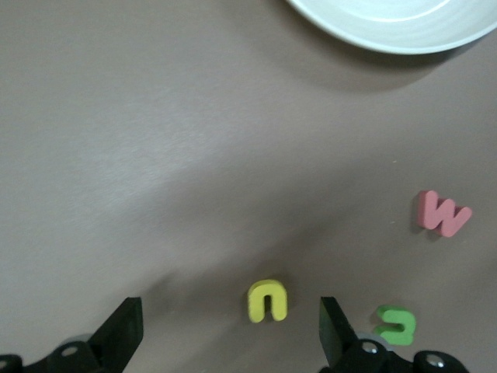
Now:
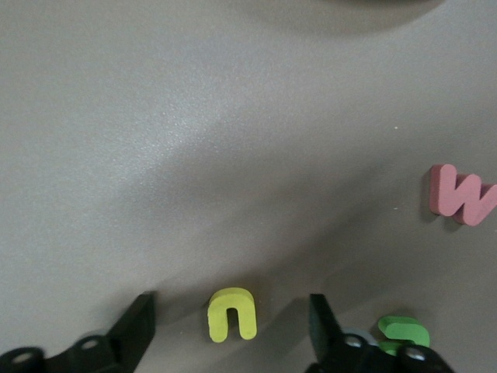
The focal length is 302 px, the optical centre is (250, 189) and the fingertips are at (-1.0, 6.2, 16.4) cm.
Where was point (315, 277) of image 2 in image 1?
[331, 273]
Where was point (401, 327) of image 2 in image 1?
[394, 313]
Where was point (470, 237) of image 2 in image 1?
[446, 245]
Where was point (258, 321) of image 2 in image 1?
[289, 305]
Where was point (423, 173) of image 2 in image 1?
[413, 196]
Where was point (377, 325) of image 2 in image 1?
[376, 312]
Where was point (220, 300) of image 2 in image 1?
[259, 289]
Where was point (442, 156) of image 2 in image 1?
[427, 184]
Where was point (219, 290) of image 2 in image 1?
[258, 281]
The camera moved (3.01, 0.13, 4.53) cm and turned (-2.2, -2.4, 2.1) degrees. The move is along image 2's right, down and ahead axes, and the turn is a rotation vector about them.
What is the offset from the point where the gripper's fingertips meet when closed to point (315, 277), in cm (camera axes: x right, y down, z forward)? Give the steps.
In image 1: (331, 273)
Lens distortion: small
With the camera's turn undone = (331, 273) rotated by (2.2, 2.4, -2.1) degrees = (347, 258)
Disparity in x = 347 - 315 = 32 px
Pixels from centre = 347 - 250 = 97 px
Depth = (focal length * move right - pixels from centre * move ahead) / disparity = (302 * 3.01 - 97 * 4.53) / 32 = (909.02 - 439.41) / 32 = 469.61 / 32 = 14.7 cm
Right of the camera = (x - centre x) * depth / focal length = (315 - 250) * 14.7 / 302 = 3.2 cm
Down from the camera = (y - centre y) * depth / focal length = (277 - 189) * 14.7 / 302 = 4.3 cm
Offset = (right, down, depth) - fingertips = (3.2, 4.3, 14.7) - (-1.0, 6.2, 16.4) = (4.2, -1.9, -1.7) cm
Between the fingers? no
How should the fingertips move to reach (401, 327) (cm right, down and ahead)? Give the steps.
In image 1: (394, 313)
Lens distortion: small
With the camera's turn undone = (394, 313) rotated by (2.2, 2.4, -2.1) degrees = (412, 297)
Disparity in y = 297 - 327 = -30 px
Pixels from centre = 297 - 189 = 108 px
Depth = (focal length * move down - pixels from centre * move ahead) / disparity = (302 * 0.13 - 108 * 4.53) / (-30) = (39.26 - 489.24) / (-30) = -449.98 / (-30) = 15.0 cm
Right of the camera = (x - centre x) * depth / focal length = (401 - 250) * 15.0 / 302 = 7.5 cm
Down from the camera = (y - centre y) * depth / focal length = (327 - 189) * 15.0 / 302 = 6.9 cm
Offset = (right, down, depth) - fingertips = (7.5, 6.9, 15.0) - (-1.0, 6.2, 16.4) = (8.5, 0.7, -1.4) cm
Between the fingers? no
